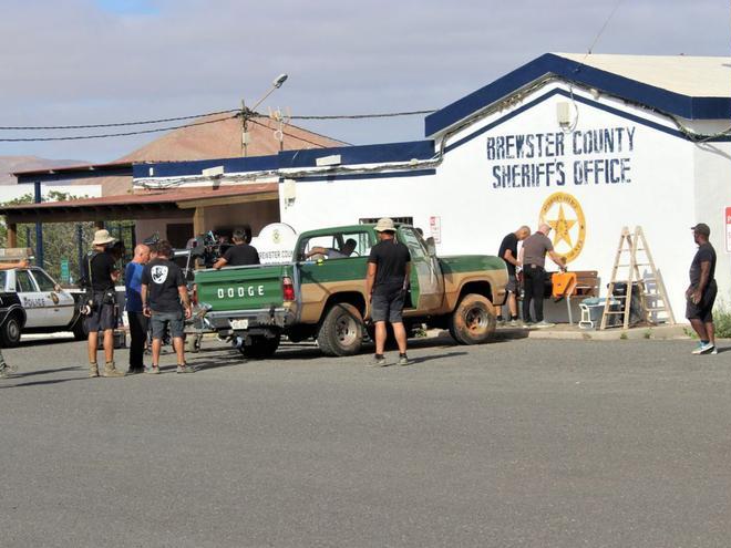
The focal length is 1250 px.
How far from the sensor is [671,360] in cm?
1606

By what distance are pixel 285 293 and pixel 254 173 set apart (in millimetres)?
14934

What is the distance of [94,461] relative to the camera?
10.0 m

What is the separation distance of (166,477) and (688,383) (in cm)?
665

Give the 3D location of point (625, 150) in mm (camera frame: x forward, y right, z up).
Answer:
(21919, 4524, 2161)

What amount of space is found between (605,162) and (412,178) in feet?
17.0

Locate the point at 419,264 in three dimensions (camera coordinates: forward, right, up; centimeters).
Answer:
(1883, 81, 15)

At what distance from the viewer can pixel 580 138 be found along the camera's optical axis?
2267cm

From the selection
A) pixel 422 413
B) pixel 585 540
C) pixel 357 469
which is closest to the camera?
pixel 585 540

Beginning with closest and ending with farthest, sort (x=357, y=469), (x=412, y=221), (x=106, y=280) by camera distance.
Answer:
1. (x=357, y=469)
2. (x=106, y=280)
3. (x=412, y=221)

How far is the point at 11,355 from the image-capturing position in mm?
21499

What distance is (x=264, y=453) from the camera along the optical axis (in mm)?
10137

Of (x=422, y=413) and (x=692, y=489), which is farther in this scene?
(x=422, y=413)

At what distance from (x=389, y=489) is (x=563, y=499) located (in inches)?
47.6

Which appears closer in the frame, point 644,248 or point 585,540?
point 585,540

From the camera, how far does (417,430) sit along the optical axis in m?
11.0

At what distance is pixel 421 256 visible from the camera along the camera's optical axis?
19016 mm

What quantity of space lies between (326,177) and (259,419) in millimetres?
16596

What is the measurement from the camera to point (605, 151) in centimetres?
2224

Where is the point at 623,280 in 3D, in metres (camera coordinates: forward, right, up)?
(21.46, 4.39, -0.11)

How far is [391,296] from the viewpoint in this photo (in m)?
16.4

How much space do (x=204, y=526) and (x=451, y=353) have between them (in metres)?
10.8

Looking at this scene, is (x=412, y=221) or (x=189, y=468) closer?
(x=189, y=468)
